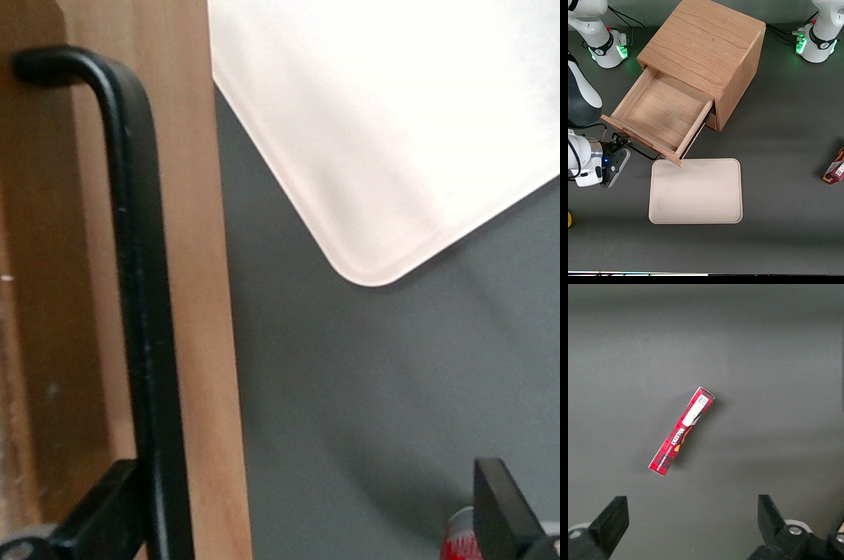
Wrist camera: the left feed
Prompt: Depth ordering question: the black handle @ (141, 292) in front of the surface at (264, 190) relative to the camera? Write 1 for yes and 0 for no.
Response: 1

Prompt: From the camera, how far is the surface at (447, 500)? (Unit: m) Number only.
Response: 0.375

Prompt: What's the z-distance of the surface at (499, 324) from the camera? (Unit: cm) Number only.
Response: 34.6

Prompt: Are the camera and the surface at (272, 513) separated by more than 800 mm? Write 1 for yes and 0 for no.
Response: 0

